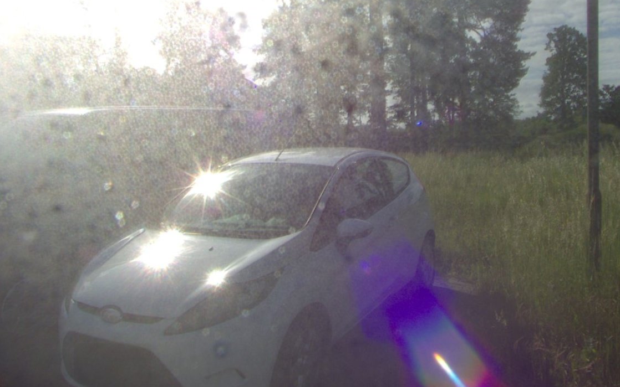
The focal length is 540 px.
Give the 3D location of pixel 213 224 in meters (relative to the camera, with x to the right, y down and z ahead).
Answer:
(-0.70, 0.22, 4.01)

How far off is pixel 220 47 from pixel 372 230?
63.7m

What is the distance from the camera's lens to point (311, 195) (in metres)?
5.91

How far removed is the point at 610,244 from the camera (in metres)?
4.00

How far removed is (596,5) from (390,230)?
224 cm

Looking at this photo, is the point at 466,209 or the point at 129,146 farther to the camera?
the point at 466,209

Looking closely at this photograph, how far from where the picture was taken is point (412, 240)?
16.1ft

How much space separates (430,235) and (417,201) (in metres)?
0.50

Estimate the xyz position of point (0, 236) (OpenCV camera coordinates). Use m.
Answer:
(-2.35, 0.31, 4.12)

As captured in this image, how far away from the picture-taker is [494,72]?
43.6 m

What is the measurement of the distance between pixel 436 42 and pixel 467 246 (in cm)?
4006

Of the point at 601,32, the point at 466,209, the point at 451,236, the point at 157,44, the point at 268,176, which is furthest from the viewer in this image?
the point at 157,44

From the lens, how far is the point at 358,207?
4.76m

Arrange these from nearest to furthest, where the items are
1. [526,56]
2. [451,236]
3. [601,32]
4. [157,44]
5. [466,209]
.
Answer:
[601,32] → [451,236] → [466,209] → [526,56] → [157,44]

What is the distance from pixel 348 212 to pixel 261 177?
3.28ft

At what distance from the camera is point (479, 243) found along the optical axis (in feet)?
21.0

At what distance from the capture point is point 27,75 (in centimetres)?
5954

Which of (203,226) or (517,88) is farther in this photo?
(517,88)

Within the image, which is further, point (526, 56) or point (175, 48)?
point (175, 48)

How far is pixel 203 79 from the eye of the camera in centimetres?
6813

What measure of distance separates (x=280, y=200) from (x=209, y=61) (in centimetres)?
5825

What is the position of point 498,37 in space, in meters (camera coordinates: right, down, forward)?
(16.34, -12.95, 46.47)

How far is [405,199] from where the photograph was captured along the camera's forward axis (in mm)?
4951
